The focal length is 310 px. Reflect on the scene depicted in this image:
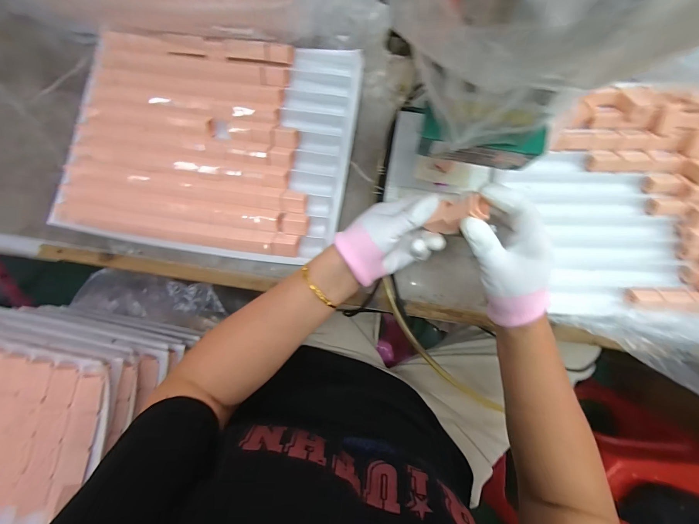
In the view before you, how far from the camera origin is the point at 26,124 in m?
0.464

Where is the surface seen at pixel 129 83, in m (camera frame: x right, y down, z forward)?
(-0.318, -0.258, 0.449)

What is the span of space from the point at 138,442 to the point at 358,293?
0.839ft

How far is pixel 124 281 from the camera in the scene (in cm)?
62.5

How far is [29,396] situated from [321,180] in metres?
0.420

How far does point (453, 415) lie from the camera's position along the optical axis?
45.9cm

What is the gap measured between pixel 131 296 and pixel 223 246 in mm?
337

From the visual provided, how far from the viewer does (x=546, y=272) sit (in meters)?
0.285

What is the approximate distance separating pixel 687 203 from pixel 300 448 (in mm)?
529

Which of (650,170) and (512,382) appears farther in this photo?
(650,170)

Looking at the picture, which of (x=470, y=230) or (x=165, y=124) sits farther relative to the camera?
(x=165, y=124)

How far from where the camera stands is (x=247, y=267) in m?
0.434

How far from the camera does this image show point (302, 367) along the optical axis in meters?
0.435

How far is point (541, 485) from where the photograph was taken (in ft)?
1.003

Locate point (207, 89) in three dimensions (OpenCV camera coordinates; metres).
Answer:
(-0.200, -0.245, 0.440)

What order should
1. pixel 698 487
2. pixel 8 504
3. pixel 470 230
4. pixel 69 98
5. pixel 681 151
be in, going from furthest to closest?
1. pixel 698 487
2. pixel 69 98
3. pixel 681 151
4. pixel 8 504
5. pixel 470 230

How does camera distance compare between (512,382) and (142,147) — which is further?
(142,147)

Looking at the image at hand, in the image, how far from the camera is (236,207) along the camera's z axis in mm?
423

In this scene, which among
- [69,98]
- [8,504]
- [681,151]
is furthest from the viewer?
[69,98]

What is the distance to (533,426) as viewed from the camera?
0.310m

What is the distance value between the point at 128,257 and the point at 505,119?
455mm

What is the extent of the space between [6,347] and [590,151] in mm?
757

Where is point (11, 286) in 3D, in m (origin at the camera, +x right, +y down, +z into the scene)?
(-1.204, 0.087, 1.108)
